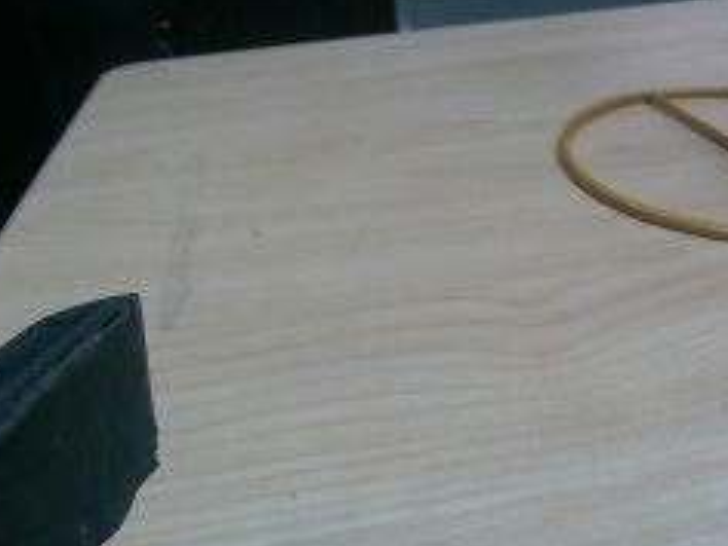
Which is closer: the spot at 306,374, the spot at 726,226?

spot at 306,374

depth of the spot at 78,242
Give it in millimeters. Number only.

292

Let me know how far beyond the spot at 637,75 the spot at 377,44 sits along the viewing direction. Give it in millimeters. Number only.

106

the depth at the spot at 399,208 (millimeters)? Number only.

288

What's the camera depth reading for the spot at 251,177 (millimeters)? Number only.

330

